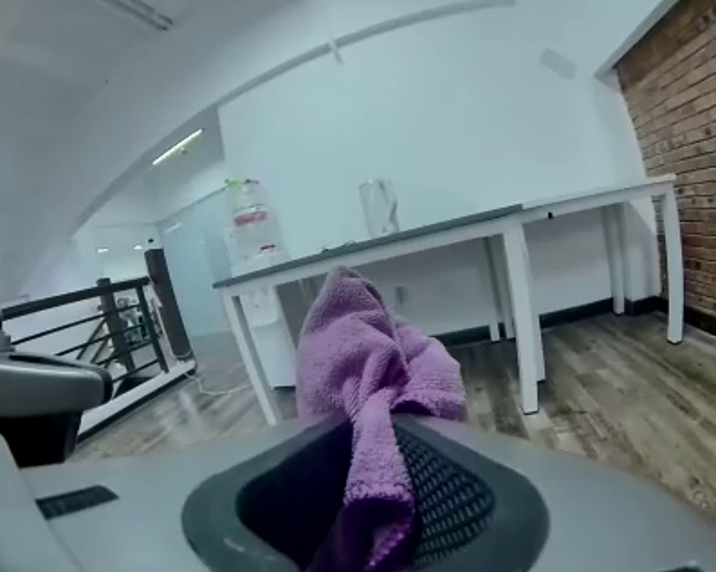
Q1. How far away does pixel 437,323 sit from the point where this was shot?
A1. 1.64m

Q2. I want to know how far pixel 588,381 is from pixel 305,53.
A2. 2.45m

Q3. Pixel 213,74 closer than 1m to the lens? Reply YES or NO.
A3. NO

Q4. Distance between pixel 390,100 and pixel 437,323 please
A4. 1.40m

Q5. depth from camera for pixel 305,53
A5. 1.50m

